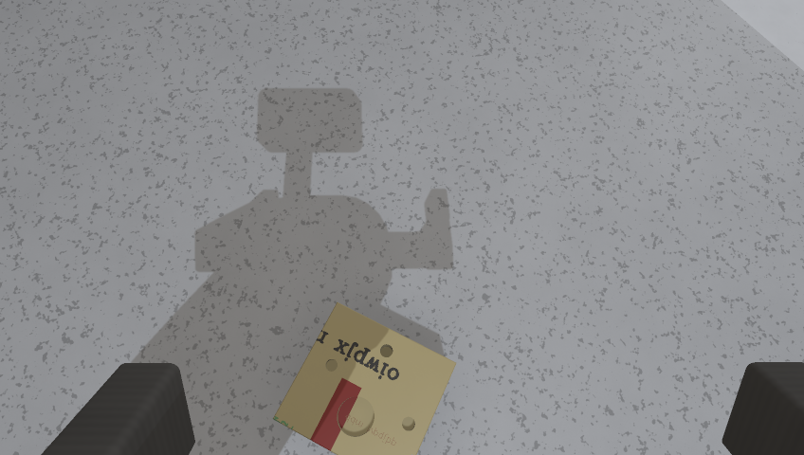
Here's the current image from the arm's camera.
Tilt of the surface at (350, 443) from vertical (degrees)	90 degrees
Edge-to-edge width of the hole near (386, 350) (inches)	0.3 inches
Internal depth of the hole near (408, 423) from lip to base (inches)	0.2 inches
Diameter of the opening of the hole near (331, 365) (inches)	0.3 inches
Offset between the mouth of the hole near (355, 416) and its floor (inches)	0.2 inches
